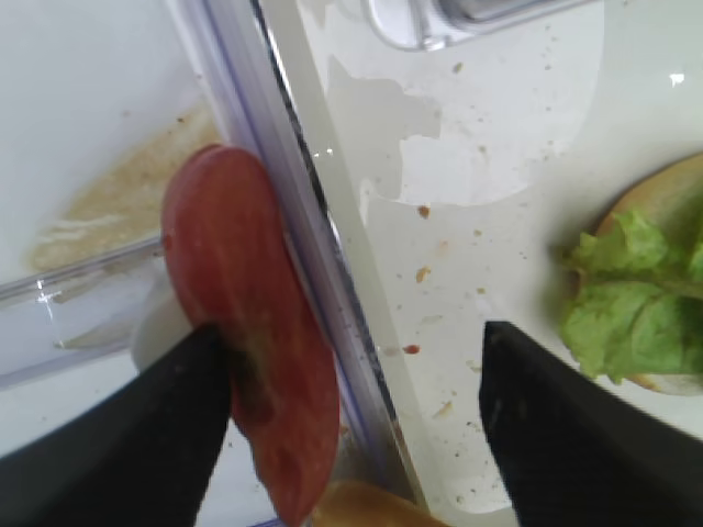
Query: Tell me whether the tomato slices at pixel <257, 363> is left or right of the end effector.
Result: Relative to the end effector, the tomato slices at pixel <257, 363> falls on the left.
